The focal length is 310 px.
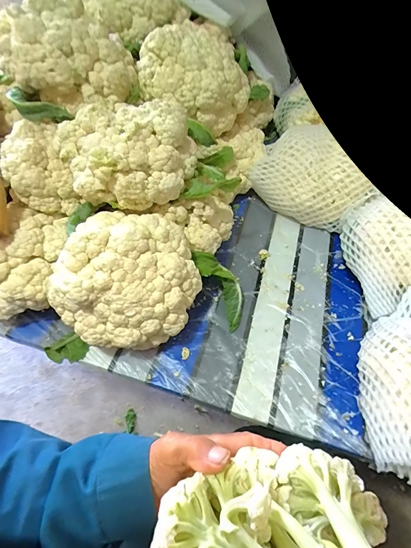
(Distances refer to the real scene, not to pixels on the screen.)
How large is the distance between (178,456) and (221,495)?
43 mm

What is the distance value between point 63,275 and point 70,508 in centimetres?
23.1

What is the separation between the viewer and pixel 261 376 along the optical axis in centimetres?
42.9

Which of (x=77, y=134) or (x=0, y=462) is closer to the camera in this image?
(x=0, y=462)

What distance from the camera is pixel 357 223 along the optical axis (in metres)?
0.480

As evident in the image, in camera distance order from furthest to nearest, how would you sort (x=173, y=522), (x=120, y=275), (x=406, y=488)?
(x=406, y=488), (x=120, y=275), (x=173, y=522)

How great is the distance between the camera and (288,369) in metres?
0.434

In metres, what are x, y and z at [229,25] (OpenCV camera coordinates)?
(0.049, -0.515, 0.647)

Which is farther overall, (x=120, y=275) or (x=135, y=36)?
(x=135, y=36)

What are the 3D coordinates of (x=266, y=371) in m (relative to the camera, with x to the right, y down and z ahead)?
(0.085, 0.136, 0.432)

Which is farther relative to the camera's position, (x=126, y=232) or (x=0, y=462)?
(x=126, y=232)

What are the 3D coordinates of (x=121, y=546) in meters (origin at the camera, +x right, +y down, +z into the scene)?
(-0.080, 0.260, 0.297)

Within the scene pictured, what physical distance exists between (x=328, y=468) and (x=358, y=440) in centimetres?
14.8

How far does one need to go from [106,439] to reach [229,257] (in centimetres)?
34.8

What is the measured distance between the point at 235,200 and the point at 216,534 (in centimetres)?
54.3

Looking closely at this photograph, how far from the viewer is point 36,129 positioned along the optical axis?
435 mm

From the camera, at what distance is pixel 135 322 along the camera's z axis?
14.88 inches

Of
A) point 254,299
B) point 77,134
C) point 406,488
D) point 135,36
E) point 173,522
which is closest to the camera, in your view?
point 173,522

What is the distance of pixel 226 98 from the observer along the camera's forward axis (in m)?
0.516

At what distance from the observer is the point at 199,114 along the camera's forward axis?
521 millimetres

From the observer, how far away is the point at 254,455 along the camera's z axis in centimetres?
26.4

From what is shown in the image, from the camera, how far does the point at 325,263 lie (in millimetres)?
543

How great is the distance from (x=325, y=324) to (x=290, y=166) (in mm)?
278
